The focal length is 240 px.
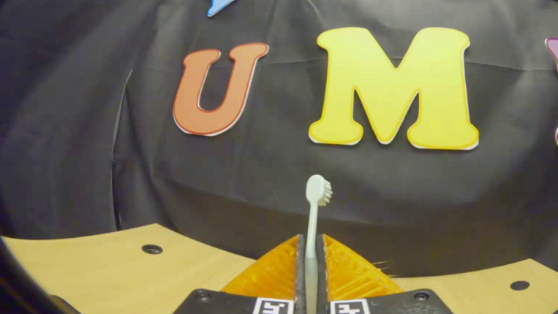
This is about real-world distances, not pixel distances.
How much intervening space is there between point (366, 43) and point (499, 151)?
0.401m

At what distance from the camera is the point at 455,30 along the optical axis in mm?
347

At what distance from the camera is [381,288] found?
80mm

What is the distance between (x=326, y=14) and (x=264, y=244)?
0.696m

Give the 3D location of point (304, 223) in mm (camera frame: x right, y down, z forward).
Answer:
(52, 168, 502)

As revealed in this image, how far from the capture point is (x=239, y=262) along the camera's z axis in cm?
54.7

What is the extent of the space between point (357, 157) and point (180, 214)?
0.555 m

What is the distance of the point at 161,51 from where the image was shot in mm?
751

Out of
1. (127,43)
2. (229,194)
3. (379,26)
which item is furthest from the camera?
(127,43)

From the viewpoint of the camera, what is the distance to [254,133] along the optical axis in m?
0.570

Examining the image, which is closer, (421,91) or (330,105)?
(421,91)

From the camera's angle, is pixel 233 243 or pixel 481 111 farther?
pixel 233 243

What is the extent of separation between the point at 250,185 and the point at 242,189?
0.085 ft

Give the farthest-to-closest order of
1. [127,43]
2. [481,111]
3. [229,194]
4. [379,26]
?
[127,43] > [229,194] > [379,26] > [481,111]

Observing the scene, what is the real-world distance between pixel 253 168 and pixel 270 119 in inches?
5.45

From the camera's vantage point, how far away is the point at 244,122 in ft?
1.918

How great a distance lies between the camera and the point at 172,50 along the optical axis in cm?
74.6

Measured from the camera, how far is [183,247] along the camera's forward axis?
0.586m

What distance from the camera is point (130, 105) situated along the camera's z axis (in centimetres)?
76.2

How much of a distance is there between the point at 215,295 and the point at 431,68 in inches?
20.86

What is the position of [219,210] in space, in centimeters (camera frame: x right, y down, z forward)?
(-16.0, 16.2, 60.0)

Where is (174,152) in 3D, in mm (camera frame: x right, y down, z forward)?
(-327, -7, 682)

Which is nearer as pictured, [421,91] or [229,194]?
[421,91]
